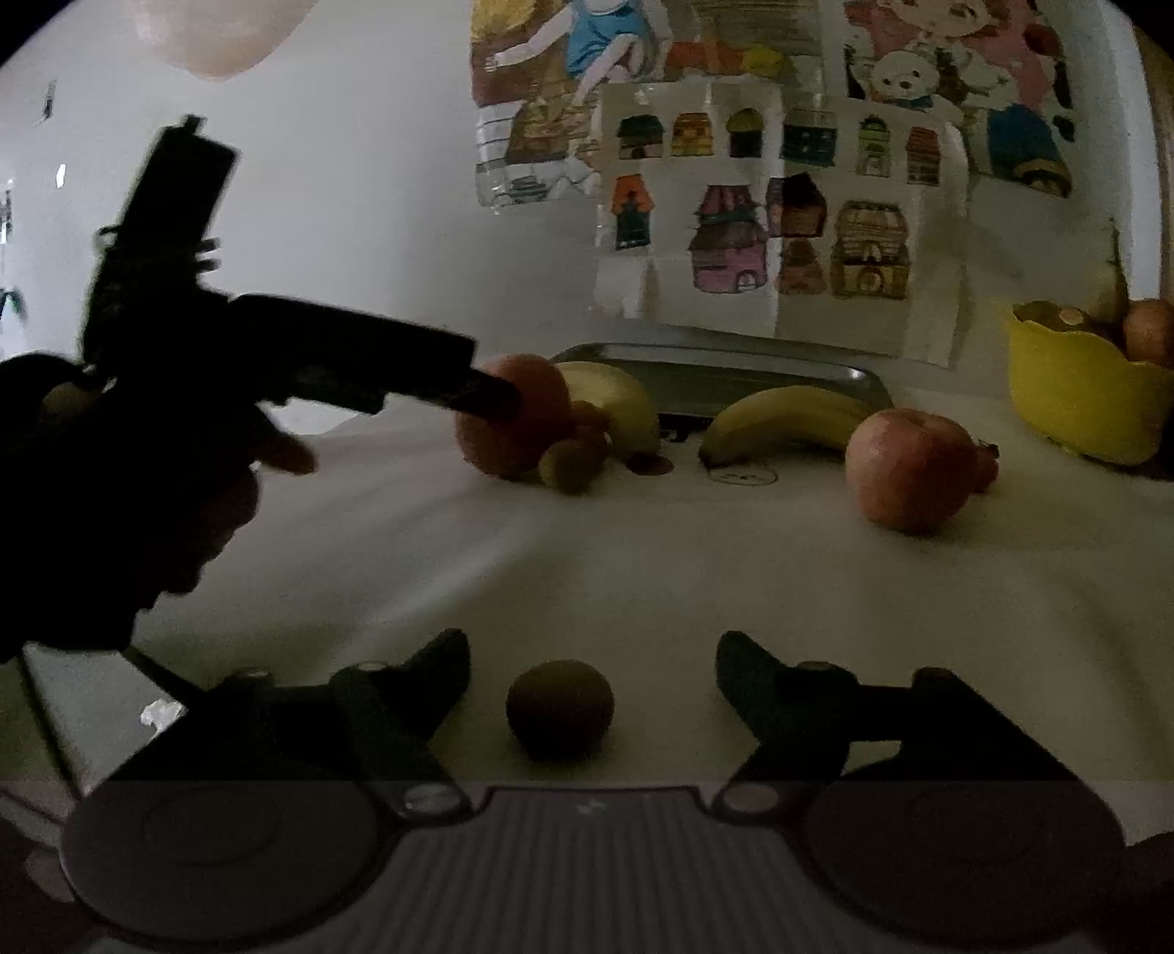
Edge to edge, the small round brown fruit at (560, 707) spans 3.0cm.
